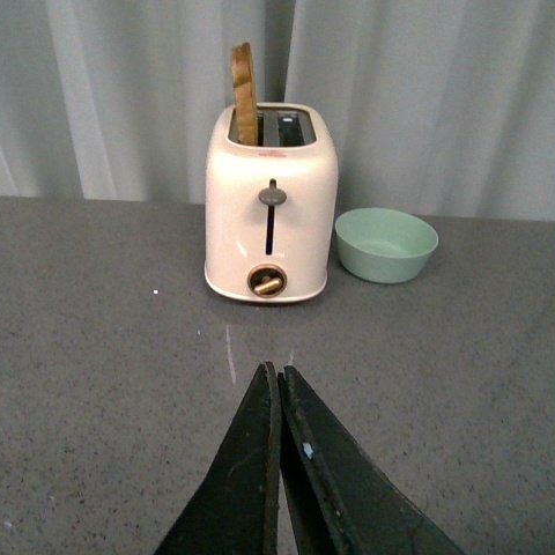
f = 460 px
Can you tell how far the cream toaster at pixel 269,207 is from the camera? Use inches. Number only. 16.5
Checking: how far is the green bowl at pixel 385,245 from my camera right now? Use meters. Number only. 0.605
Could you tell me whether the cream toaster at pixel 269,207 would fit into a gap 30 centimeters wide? Yep.
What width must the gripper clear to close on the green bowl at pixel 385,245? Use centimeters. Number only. 11.2
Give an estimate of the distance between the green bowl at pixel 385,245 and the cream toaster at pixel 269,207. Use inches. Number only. 9.9
